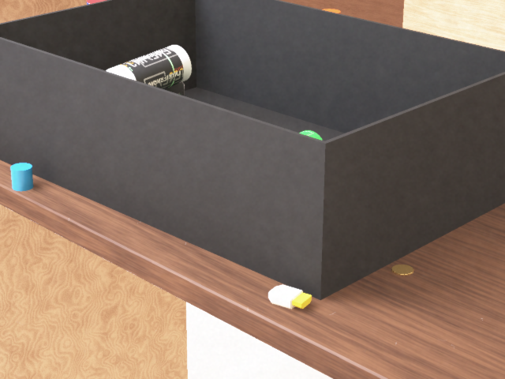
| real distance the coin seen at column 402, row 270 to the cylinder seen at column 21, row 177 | 0.50 metres |
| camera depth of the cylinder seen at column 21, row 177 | 1.41 metres |
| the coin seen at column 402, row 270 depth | 1.22 metres |
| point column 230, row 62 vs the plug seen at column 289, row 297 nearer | The plug seen at column 289, row 297 |
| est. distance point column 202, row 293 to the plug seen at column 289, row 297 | 0.10 metres |
